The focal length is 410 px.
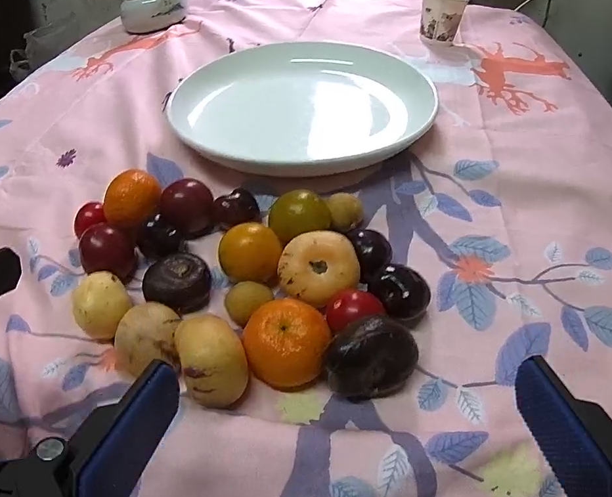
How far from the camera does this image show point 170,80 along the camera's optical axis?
446 mm

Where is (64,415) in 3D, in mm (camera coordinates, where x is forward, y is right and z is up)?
(173, -131, -87)

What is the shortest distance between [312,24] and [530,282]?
21.24 inches

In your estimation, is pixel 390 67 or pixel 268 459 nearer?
pixel 268 459

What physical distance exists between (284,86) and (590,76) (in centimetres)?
125.4

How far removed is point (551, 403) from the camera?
0.259 feet

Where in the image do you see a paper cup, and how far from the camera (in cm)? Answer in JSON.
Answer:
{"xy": [444, 15], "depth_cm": 48.1}

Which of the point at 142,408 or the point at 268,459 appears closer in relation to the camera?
the point at 142,408

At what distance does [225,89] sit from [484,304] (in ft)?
1.11

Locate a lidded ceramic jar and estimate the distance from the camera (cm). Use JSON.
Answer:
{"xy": [155, 5], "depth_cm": 59.8}

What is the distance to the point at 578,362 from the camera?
191 mm

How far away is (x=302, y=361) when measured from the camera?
7.41 inches

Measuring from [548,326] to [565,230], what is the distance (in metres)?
0.10

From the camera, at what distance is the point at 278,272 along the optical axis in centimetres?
22.8

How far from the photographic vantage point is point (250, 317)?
8.16 inches

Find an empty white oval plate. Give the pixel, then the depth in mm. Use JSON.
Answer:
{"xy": [303, 107], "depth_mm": 384}

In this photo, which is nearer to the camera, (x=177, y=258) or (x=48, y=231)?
(x=177, y=258)

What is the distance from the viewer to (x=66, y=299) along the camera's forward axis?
24.1 centimetres

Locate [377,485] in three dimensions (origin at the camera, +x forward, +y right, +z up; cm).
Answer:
(14.4, 2.7, -9.8)

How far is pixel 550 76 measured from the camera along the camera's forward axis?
43.2 centimetres
